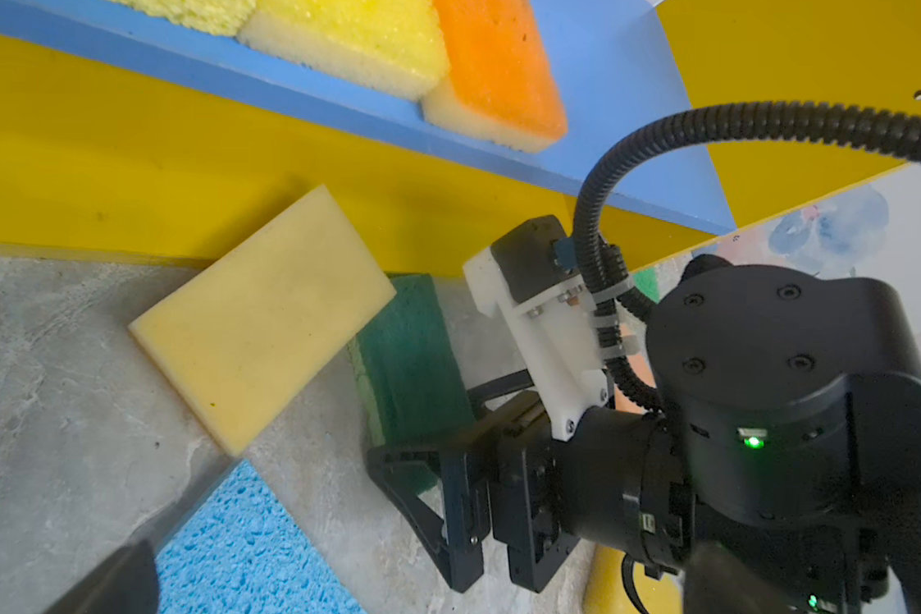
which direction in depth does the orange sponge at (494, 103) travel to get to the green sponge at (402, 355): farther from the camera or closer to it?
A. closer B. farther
B
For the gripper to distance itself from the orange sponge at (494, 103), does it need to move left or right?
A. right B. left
B
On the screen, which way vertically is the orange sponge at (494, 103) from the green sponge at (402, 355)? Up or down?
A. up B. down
A
